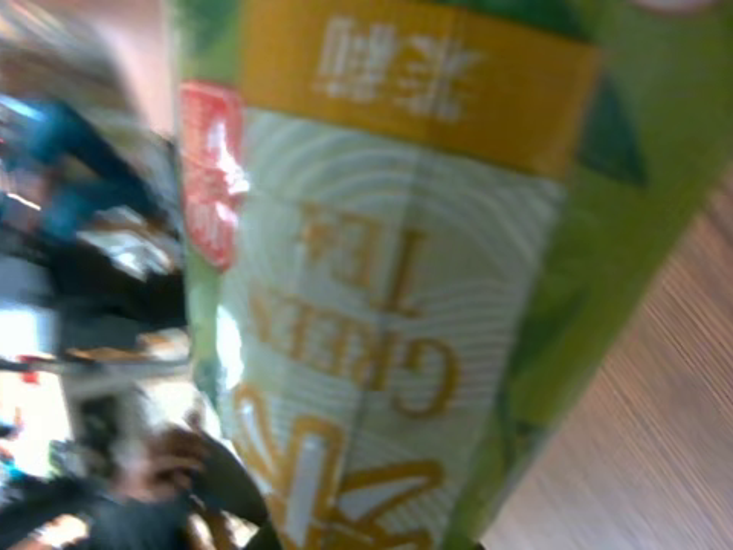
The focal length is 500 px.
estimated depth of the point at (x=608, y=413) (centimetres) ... 23.4
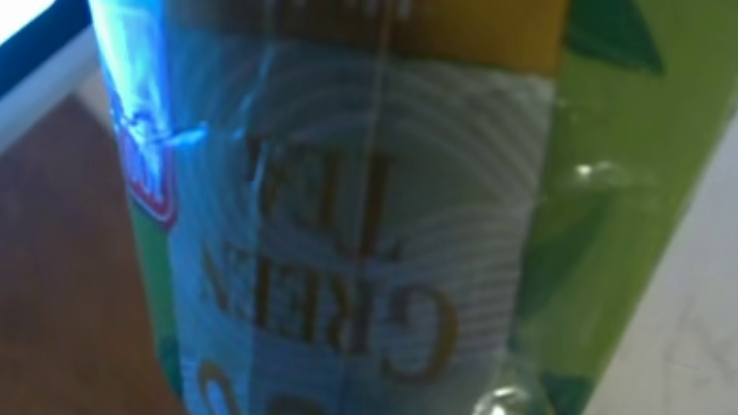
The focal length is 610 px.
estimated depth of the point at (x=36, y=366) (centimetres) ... 19.6
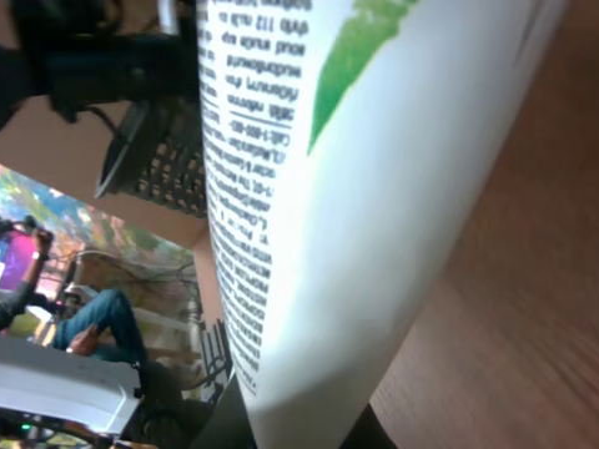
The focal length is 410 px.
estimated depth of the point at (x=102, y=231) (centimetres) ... 259.0
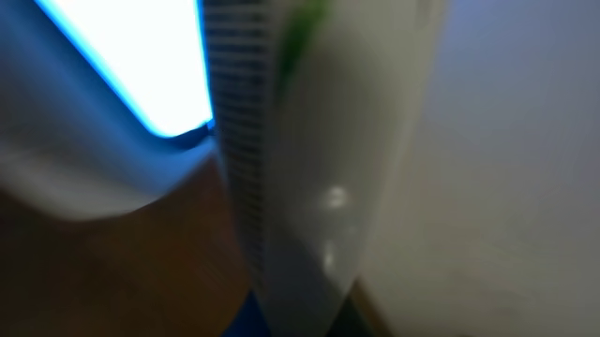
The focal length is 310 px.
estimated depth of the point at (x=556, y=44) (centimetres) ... 15.1
